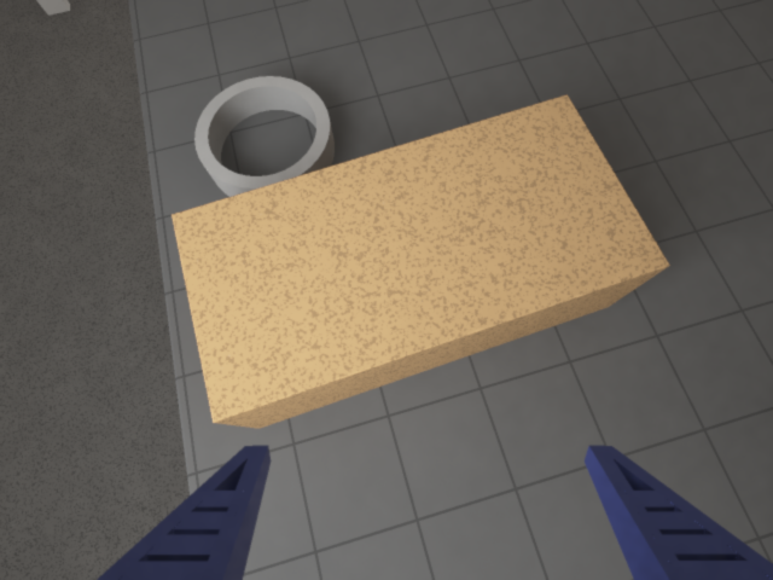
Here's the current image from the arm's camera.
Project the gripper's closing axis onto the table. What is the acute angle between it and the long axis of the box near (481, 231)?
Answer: Around 19 deg.
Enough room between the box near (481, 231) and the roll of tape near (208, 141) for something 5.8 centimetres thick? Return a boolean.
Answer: False
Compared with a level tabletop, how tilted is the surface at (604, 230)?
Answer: Around 0 deg.
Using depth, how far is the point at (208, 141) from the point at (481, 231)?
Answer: Around 20.3 centimetres.
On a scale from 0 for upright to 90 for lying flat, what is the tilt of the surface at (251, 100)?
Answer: Around 0 deg.
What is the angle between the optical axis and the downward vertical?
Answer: Around 19 deg.
